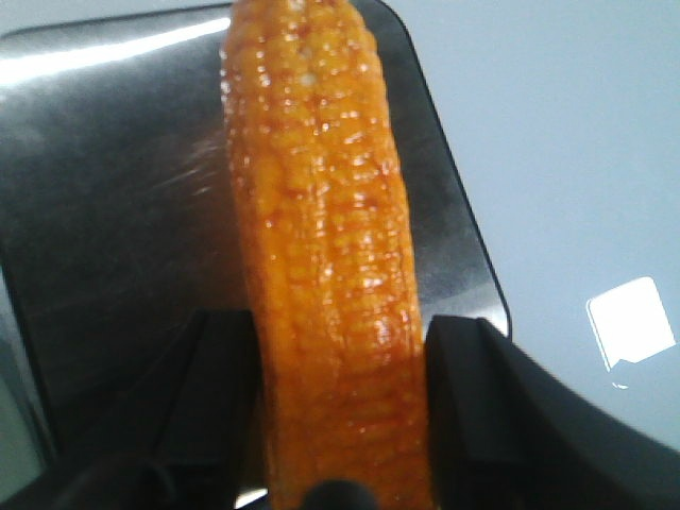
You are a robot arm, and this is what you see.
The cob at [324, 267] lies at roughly 0.10 m from the camera.
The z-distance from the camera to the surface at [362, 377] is 0.10 m.
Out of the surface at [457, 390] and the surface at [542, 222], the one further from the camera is the surface at [542, 222].
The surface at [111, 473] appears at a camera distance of 0.07 m.
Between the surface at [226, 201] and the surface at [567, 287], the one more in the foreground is the surface at [226, 201].
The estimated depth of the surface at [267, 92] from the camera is 0.10 m.
